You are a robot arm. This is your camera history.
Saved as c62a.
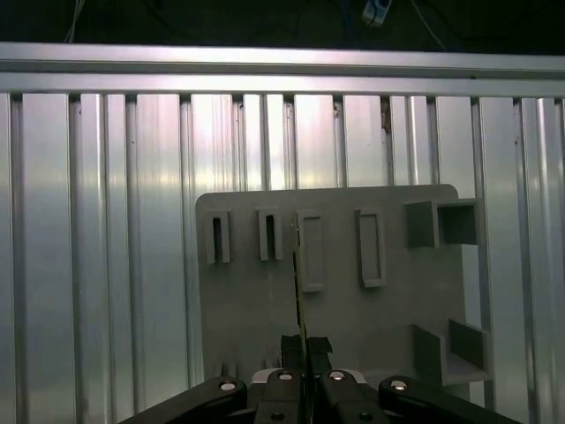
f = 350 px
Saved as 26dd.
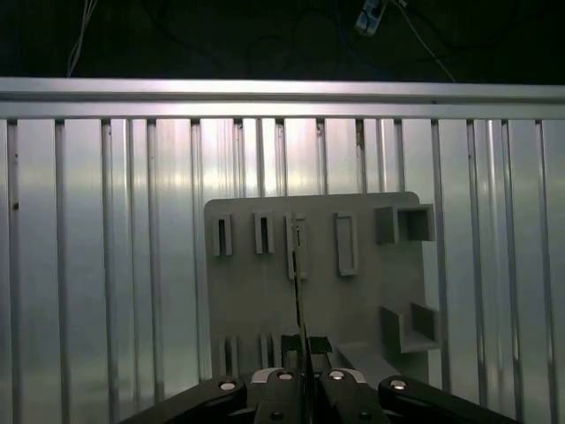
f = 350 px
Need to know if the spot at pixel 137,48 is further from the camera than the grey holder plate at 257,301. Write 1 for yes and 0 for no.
1
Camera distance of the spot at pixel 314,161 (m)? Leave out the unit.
0.338
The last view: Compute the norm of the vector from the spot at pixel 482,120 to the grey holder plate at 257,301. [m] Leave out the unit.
0.294
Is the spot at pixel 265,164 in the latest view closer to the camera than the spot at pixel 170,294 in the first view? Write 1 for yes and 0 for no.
0
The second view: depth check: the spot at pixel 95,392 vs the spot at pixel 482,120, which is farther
spot at pixel 482,120
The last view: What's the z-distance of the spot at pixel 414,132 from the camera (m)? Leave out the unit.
0.351
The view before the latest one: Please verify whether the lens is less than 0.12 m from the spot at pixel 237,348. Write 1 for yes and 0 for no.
0
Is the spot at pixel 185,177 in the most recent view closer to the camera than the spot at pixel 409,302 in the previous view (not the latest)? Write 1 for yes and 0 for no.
0
